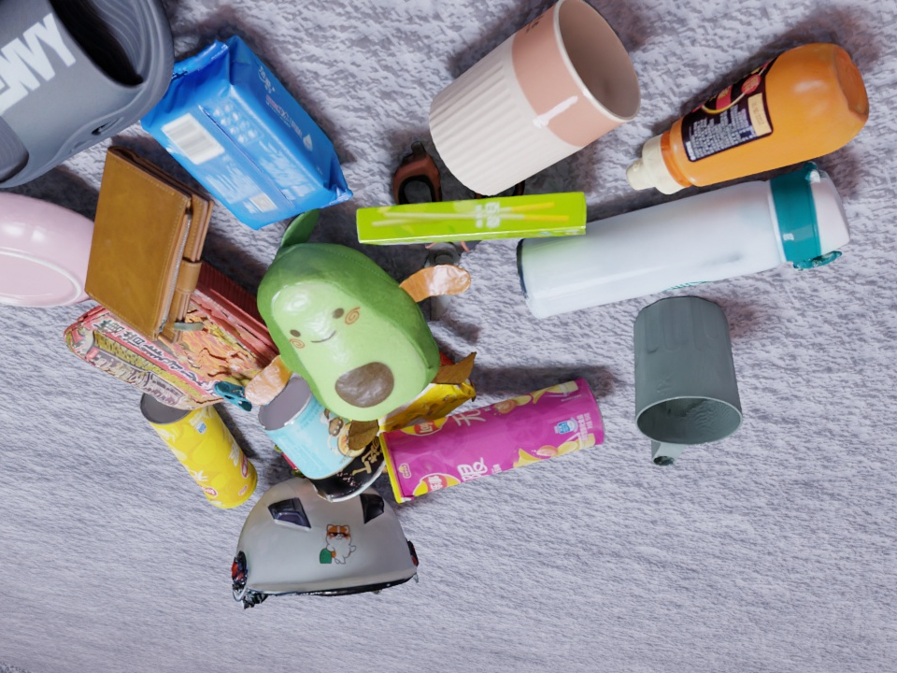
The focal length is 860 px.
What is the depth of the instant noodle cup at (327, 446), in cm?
92.4
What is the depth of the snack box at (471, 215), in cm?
61.8
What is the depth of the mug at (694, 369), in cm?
75.1
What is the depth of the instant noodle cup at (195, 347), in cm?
80.7
